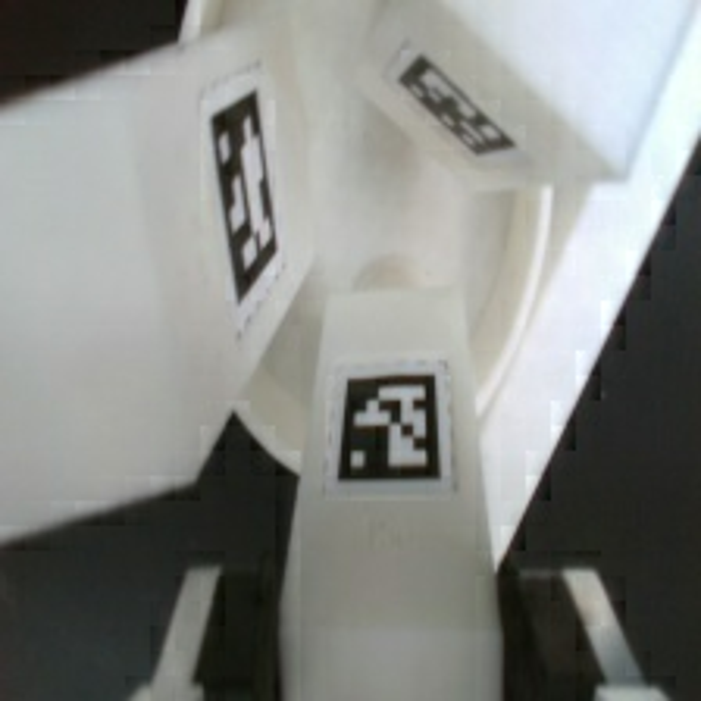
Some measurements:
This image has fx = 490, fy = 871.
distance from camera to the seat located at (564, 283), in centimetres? 13.6cm
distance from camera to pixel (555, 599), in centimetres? 7.1cm
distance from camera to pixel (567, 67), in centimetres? 6.5cm
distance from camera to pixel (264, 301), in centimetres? 10.6cm
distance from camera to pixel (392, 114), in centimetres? 12.6cm
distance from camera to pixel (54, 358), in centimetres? 6.9cm
